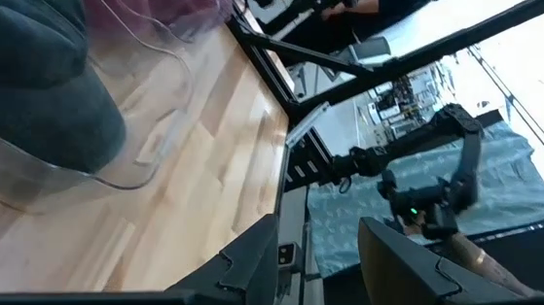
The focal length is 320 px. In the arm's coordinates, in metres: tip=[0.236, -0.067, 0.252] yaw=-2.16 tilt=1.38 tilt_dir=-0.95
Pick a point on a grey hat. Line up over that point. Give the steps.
Grey hat: at (53, 113)
Spot straight below the gripper: left of the picture
Error right in the picture ≈ -0.066 m (as if seen from straight overhead; perspective puts the point's pixel right of the landing spot)
Error up in the picture ≈ 0.136 m
Picture right, in the arm's axes = (cos(yaw), sin(yaw)) = (cos(-2.16), sin(-2.16)) = (-0.556, -0.831)
Picture up, in the arm's axes = (-sin(yaw), cos(yaw)) = (0.831, -0.556)
Move = error right × picture right + error up × picture up = -0.066 × (-0.556, -0.831) + 0.136 × (0.831, -0.556) = (0.150, -0.021) m
Goal = tip + move = (0.236, -0.067) + (0.150, -0.021) = (0.386, -0.088) m
Distance to move = √(0.150² + (-0.021)²) = 0.151 m
Lined up to begin with (within 0.02 m)? 0.151 ≥ 0.02, so no
